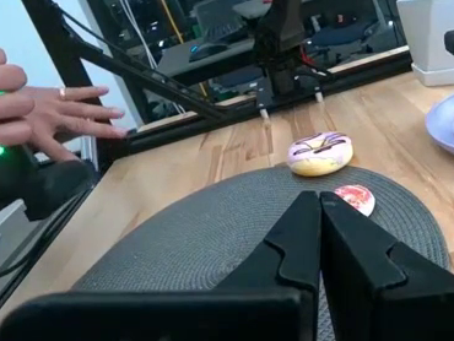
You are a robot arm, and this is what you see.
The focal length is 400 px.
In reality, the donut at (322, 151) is 76 mm wide.
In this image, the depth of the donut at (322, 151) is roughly 474 mm.
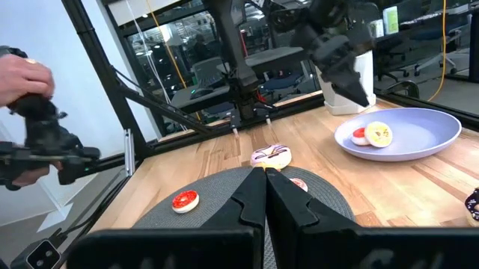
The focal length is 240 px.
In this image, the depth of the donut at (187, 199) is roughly 434 mm.
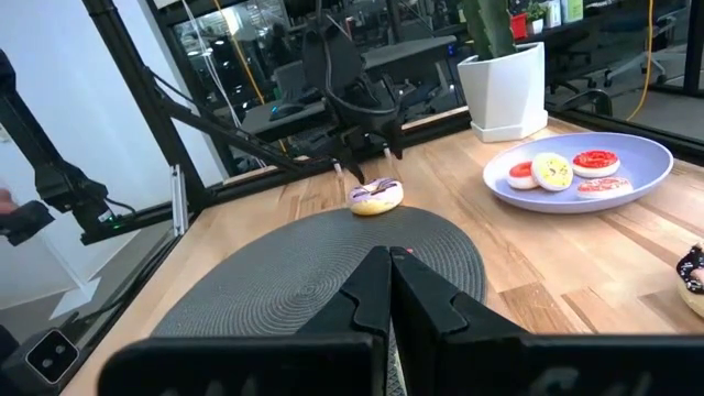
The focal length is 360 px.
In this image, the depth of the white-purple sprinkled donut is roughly 492 mm.
